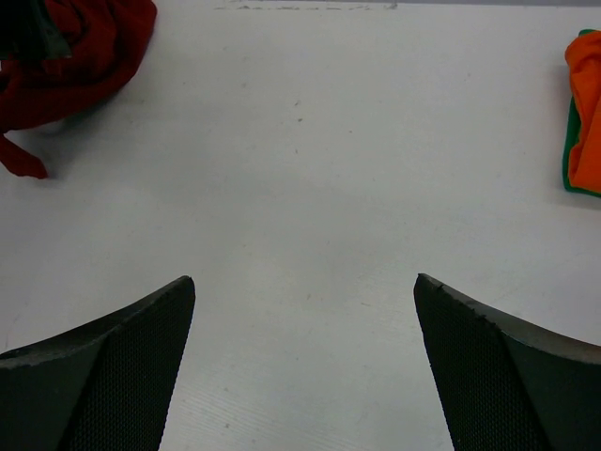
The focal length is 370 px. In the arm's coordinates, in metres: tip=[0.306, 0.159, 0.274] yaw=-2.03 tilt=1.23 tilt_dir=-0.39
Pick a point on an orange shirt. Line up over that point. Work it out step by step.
Orange shirt: pixel (583, 104)
Going straight down, the gripper lands at: (359, 331)
Gap right in the picture ≈ 0.245 m
Gap up in the picture ≈ 0.217 m
Picture right, in the arm's axes = (cos(yaw), sin(yaw)) = (cos(-2.03), sin(-2.03)) = (-0.443, -0.896)
Picture up, in the arm's axes = (-sin(yaw), cos(yaw)) = (0.896, -0.443)
Move = gap right · picture right + gap up · picture up = 0.245 · (-0.443, -0.896) + 0.217 · (0.896, -0.443) = (0.086, -0.316) m
New position = tip + move = (0.306, 0.159) + (0.086, -0.316) = (0.392, -0.157) m
Distance to move = √(0.086² + (-0.316)²) = 0.327 m
Already lined up (within 0.02 m)? 0.327 ≥ 0.02, so no
